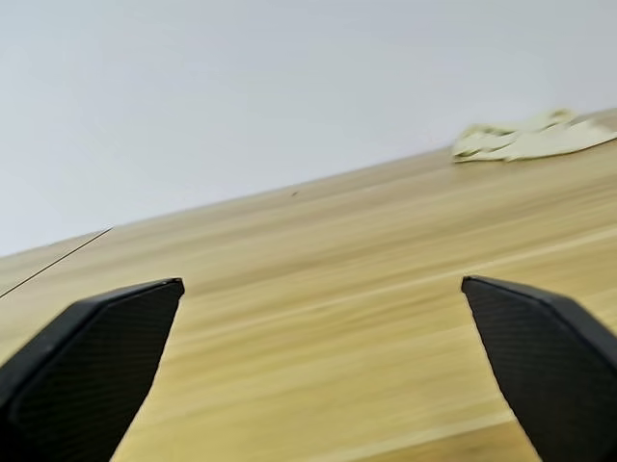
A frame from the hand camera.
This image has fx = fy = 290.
Distance of the spot at (213, 256) relative to the spot at (561, 190)?
(1) 699 millimetres
(2) 428 millimetres

2

Tell me whether the spot at (67, 61) is closer to the camera than the spot at (561, 190).
(1) Yes
(2) No

2

Not the pixel distance, the real one: how far is the spot at (315, 208) from the spot at (254, 308)?
(1) 143 millimetres
(2) 261 millimetres
(3) 477 millimetres

2

Which one is more distant from the lens: the spot at (254, 308) or the spot at (315, 208)?
(1) the spot at (315, 208)
(2) the spot at (254, 308)

1

Determine whether the spot at (213, 256) is located at a distance greater than 910 millimetres from the camera.
(1) Yes
(2) No

2

